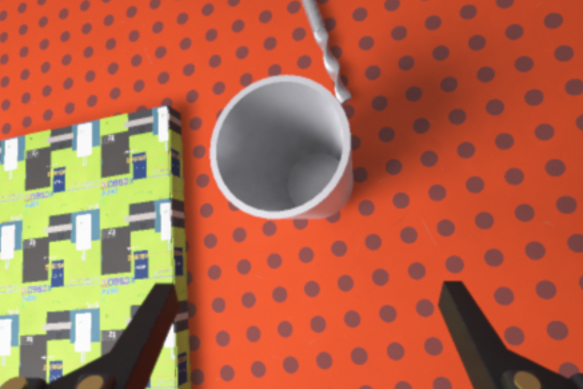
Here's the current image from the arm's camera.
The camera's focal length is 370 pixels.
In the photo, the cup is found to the left of the gripper.
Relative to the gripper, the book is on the left.
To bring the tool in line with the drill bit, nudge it right.
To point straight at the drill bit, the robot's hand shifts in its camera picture up.
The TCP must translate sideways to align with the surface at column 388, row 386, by 5 cm to the right.
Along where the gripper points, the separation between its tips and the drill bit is 20 cm.
